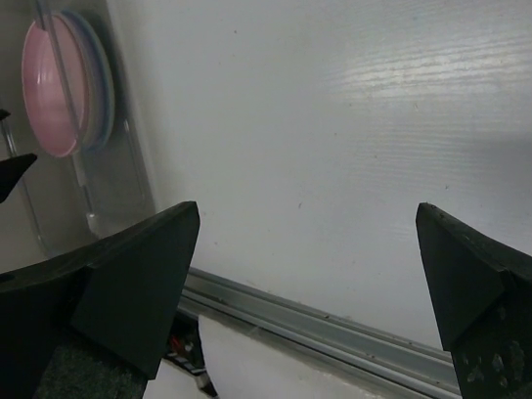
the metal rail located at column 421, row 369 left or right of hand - right
